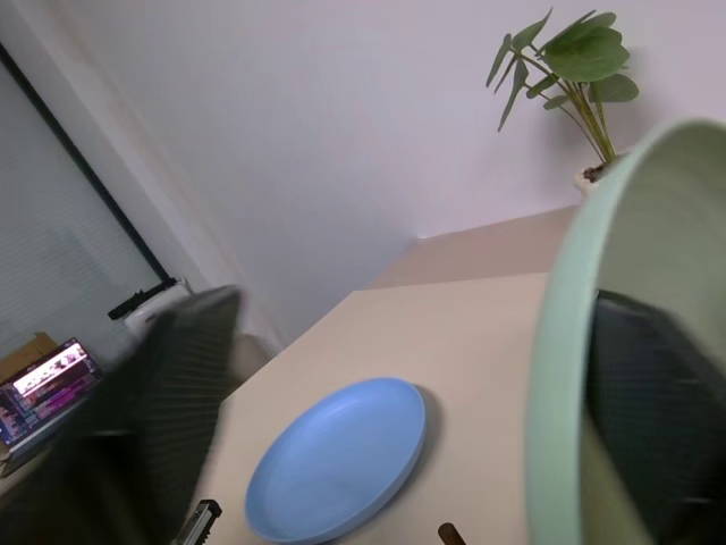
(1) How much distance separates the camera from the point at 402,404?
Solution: 17.7 in
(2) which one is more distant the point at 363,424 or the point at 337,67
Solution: the point at 337,67
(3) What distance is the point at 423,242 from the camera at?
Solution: 36.6 in
